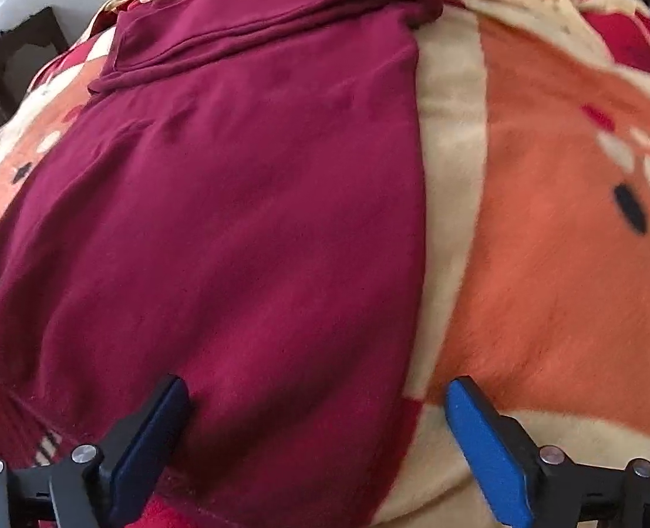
Input: In this picture, how far from the camera is the spot at (x=34, y=123)? Roughly is fine.
Output: Looks like 13 inches.
Input: For this image, determine the depth of the spot at (x=356, y=187). Roughly is fine.
Output: Close to 6 inches.
Input: Find how much deeper the spot at (x=605, y=262) is than the spot at (x=340, y=493) in this image. Roughly is fine.
Output: My estimate is 1 inch.
